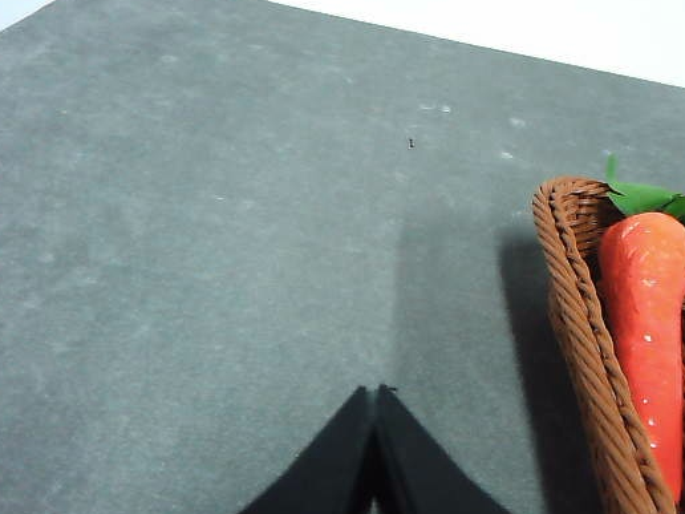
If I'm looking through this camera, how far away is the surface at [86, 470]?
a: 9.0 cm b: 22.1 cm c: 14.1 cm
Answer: b
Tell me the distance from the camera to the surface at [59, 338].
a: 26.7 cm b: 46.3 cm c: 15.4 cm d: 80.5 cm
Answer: a
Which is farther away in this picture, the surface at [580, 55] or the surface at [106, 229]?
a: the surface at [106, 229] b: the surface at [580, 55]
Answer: b
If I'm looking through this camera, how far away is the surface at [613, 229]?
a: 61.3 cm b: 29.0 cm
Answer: b
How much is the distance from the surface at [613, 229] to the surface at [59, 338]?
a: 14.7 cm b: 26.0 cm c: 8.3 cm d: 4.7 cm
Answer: b
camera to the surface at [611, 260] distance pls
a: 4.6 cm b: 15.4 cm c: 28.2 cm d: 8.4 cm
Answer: c
